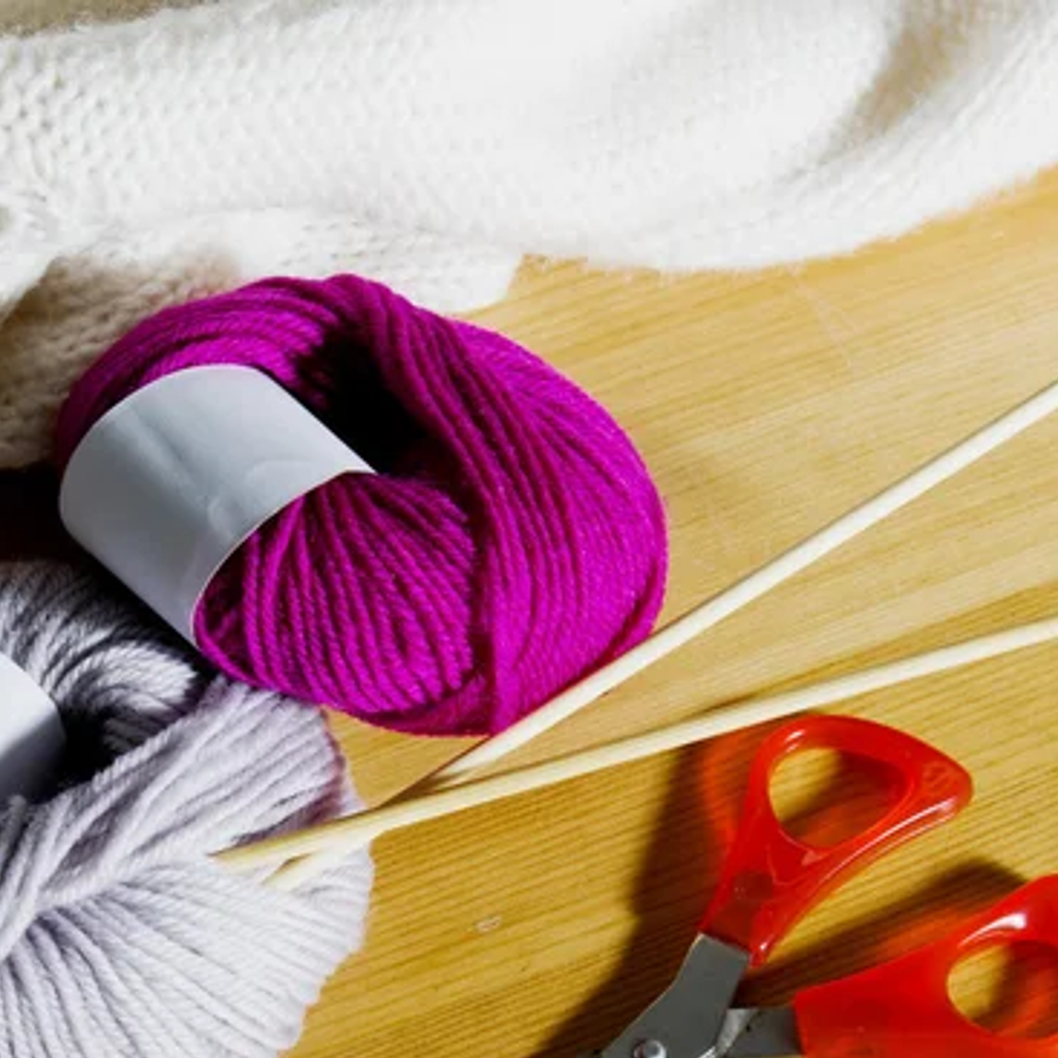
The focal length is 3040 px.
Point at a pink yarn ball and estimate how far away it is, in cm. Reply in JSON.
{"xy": [433, 520], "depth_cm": 56.0}
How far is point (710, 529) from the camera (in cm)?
63.2
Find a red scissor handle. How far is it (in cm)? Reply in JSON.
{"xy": [926, 1001], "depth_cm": 56.1}
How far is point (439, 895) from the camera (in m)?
0.591
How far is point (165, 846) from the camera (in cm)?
53.9
